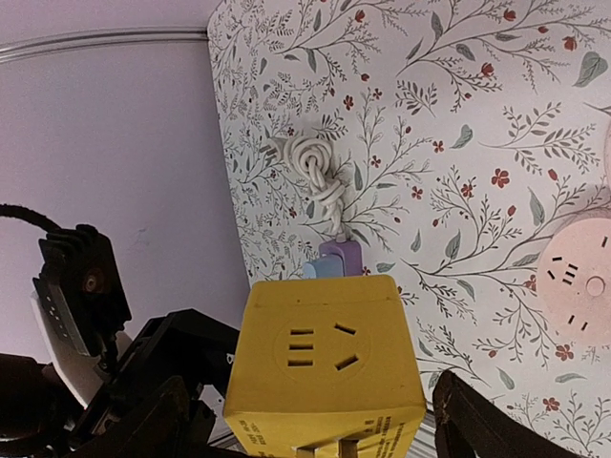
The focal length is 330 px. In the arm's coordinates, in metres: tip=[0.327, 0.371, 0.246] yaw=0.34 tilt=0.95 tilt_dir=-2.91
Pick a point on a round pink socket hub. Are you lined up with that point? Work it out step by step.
Round pink socket hub: at (574, 272)
Going straight down, the gripper lands at: (310, 395)
Error right in the picture: about 0.041 m
Error up in the picture: about -0.014 m, after correcting for the viewing angle (in raw pixels, the point is above the landing spot)
Picture right, in the arm's axes = (cos(yaw), sin(yaw)) = (cos(0.34), sin(0.34)) = (0.943, 0.333)
Picture up, in the arm's axes = (-sin(yaw), cos(yaw)) = (-0.333, 0.943)
Move = error right * picture right + error up * picture up = 0.041 * (0.943, 0.333) + (-0.014) * (-0.333, 0.943) = (0.043, 0.000) m
New position = tip + move = (0.327, 0.371) + (0.043, 0.000) = (0.370, 0.371) m
Length of the move = sqrt(0.043^2 + 0.000^2) = 0.043 m
Lined up (within 0.02 m)? 0.043 >= 0.02, so no
